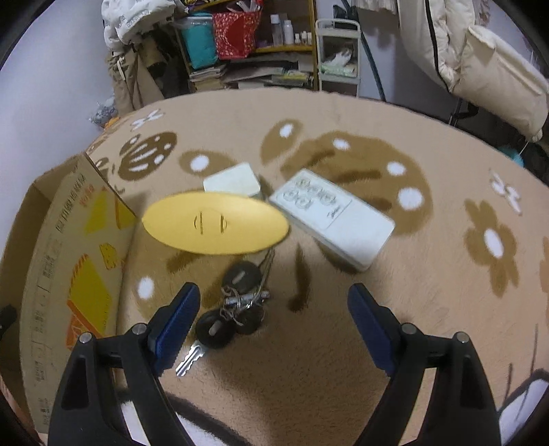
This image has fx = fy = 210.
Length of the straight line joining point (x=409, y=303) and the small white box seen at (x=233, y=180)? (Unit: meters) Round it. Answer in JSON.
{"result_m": 0.19}
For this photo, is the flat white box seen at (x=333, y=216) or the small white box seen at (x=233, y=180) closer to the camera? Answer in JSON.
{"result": "flat white box"}
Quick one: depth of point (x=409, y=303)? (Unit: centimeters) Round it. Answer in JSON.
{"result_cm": 13}
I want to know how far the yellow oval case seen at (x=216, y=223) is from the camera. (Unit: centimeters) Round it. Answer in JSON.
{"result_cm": 18}
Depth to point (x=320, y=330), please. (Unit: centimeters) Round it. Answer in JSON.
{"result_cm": 14}
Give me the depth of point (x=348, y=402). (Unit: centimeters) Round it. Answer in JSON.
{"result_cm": 10}
